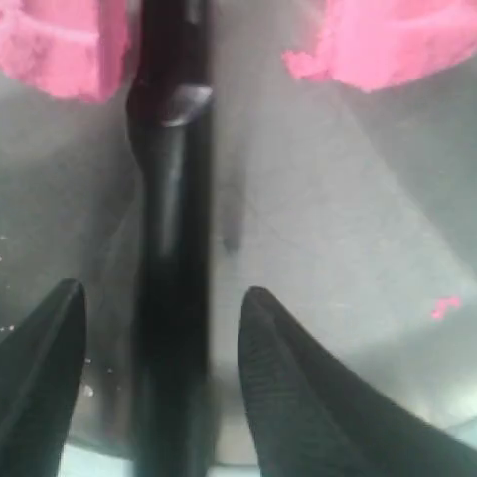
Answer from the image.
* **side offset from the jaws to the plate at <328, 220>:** 1.7 inches right.
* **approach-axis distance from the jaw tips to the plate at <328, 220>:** 0.7 inches.
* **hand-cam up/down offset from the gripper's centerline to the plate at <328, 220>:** 1.0 inches up.
